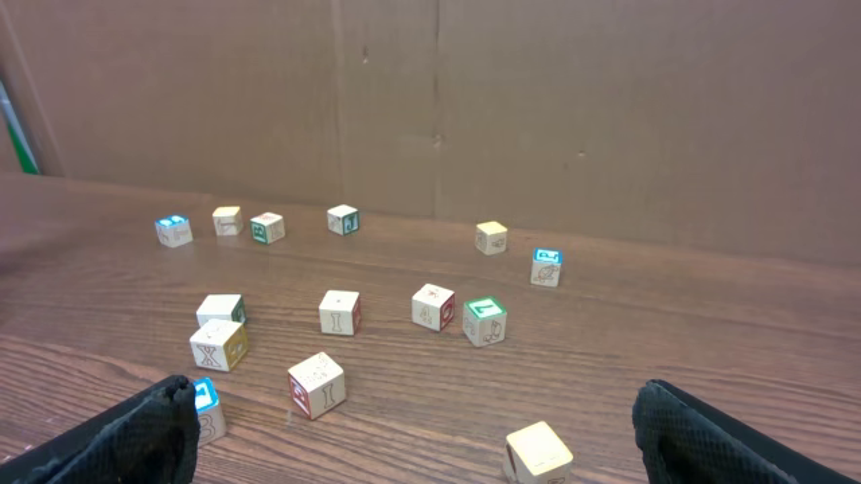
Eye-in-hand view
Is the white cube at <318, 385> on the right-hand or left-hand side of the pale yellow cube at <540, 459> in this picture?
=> left
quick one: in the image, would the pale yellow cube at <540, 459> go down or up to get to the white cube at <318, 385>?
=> up
